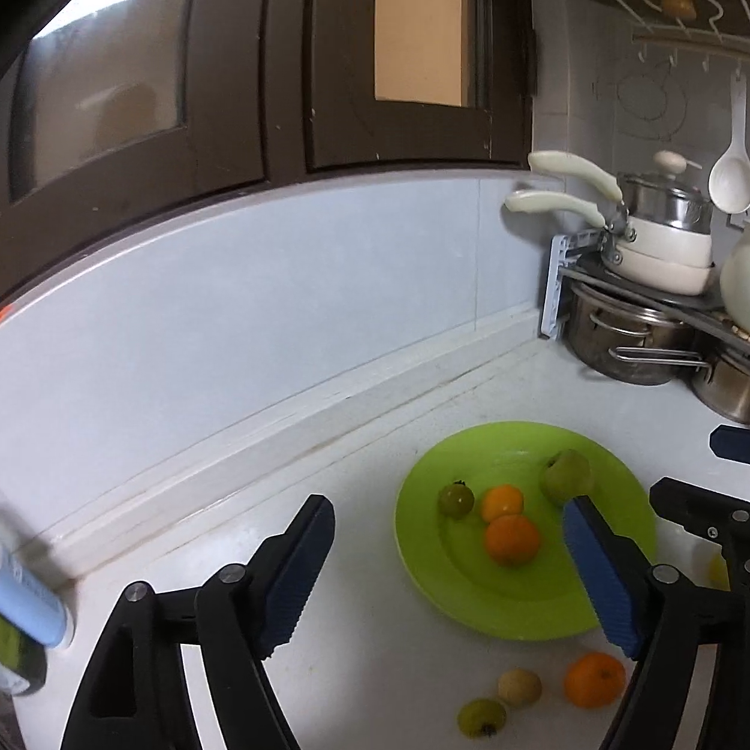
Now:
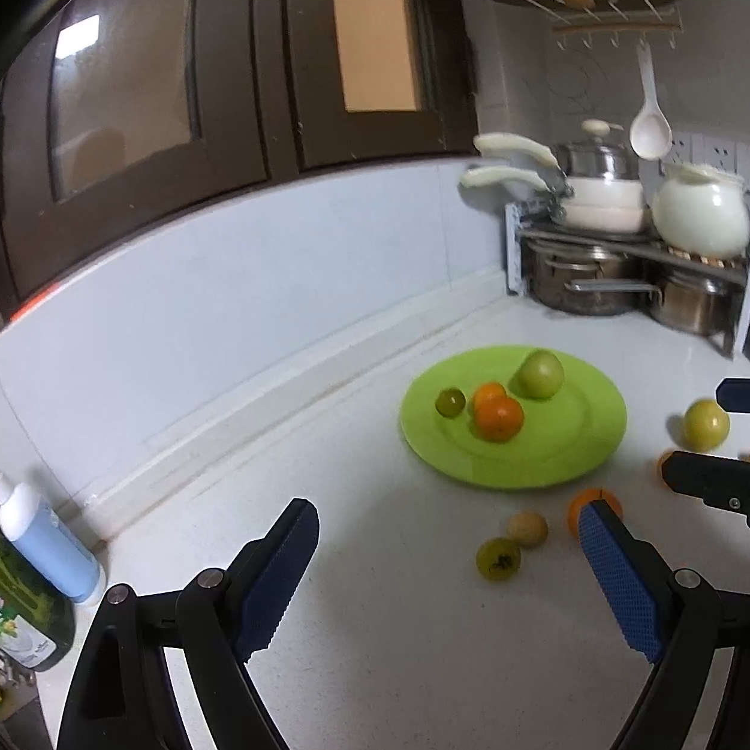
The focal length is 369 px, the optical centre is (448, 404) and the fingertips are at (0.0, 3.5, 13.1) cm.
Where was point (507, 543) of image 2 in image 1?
[493, 708]
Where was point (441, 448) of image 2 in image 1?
[436, 563]
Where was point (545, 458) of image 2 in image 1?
[555, 596]
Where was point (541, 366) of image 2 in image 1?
[568, 474]
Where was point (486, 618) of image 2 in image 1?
out of view
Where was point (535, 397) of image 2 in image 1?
[556, 505]
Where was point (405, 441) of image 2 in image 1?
[397, 539]
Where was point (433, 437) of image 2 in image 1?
[429, 545]
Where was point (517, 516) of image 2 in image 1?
[509, 676]
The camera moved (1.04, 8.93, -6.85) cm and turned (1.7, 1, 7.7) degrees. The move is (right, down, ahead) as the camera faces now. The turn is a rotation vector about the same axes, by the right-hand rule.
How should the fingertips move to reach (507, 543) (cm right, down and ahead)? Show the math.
Match in image 1: (493, 708)
Lens distortion: too large to triangulate
Depth ≈ 22.6 cm
Right of the camera ≈ 3.8 cm
Down from the camera ≈ 9.1 cm
Offset = (right, down, depth) − fingertips = (3.8, 9.1, 22.6) − (0.0, 3.5, 13.1) = (3.8, 5.6, 9.5) cm
Is that point where the fingertips would close? no
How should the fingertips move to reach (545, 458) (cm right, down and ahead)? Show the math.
Match in image 1: (555, 596)
Lens distortion: too large to triangulate
Depth ≈ 30.7 cm
Right of the camera ≈ 8.3 cm
Down from the camera ≈ 4.7 cm
Offset = (right, down, depth) − fingertips = (8.3, 4.7, 30.7) − (0.0, 3.5, 13.1) = (8.3, 1.2, 17.6) cm
Is that point where the fingertips would close? no
